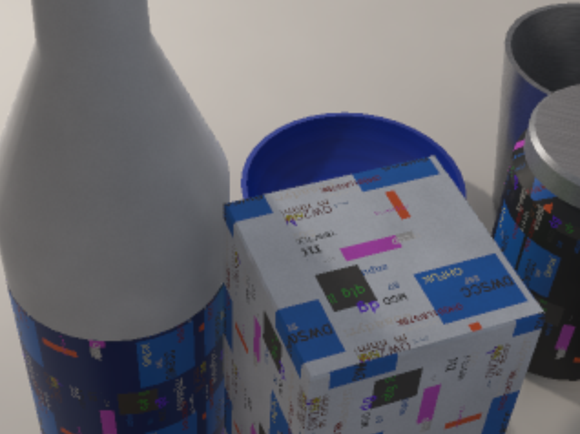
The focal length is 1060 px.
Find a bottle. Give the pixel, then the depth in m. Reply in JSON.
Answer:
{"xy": [112, 230], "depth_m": 0.306}

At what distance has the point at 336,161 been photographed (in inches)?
24.19

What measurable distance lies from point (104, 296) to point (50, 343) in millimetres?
37

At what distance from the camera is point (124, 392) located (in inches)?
13.95

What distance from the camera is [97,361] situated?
342 millimetres

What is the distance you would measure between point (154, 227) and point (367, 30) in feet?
1.454

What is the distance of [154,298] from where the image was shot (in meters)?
0.326

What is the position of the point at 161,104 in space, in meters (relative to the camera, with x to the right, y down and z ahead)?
(-0.036, -0.032, 0.303)

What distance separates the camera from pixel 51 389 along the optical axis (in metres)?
0.364

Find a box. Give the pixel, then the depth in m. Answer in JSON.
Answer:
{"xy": [363, 400], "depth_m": 0.288}

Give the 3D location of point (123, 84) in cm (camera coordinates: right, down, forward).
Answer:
(-4.6, -3.6, 29.3)

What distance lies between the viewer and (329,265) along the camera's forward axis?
30.1 cm

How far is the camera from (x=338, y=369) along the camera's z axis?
0.275 metres

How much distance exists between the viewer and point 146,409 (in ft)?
1.192
